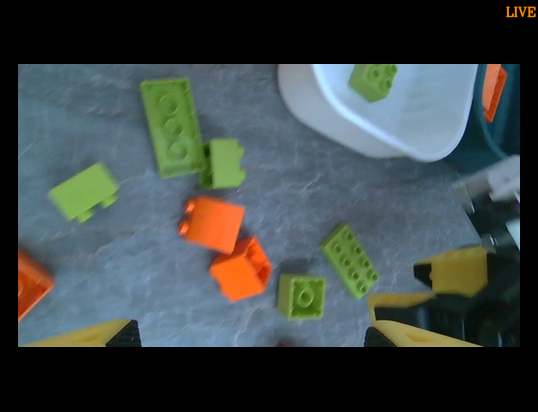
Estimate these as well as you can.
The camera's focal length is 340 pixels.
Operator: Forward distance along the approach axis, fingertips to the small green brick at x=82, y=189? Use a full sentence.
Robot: The small green brick at x=82, y=189 lies ahead of the gripper tips, along the gripper axis, by 10.4 cm.
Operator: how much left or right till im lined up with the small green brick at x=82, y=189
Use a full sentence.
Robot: I need to move sideways to line up with the small green brick at x=82, y=189, and the move is 9.5 cm to the left.
